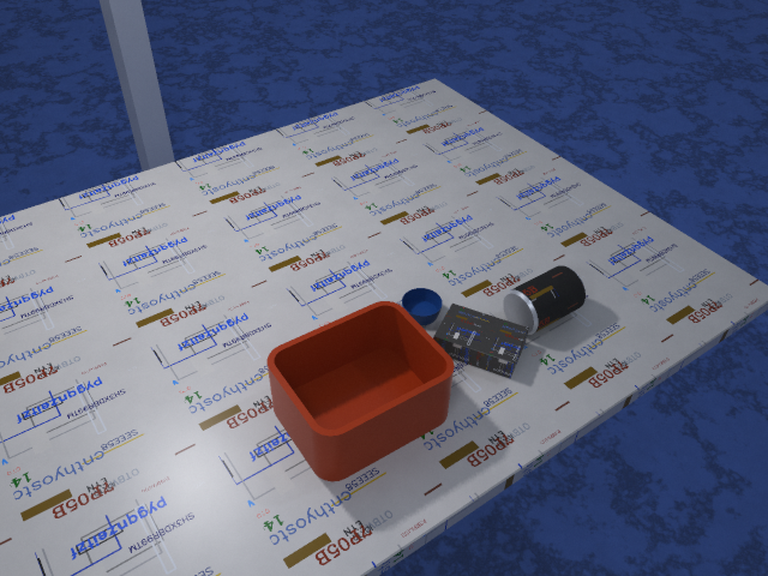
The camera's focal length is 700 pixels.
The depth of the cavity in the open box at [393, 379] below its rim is 88 millimeters.
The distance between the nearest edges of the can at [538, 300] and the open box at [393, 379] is 176 millimeters.
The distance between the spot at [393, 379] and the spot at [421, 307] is 161 millimeters.
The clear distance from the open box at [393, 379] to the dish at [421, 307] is 58 millimeters.
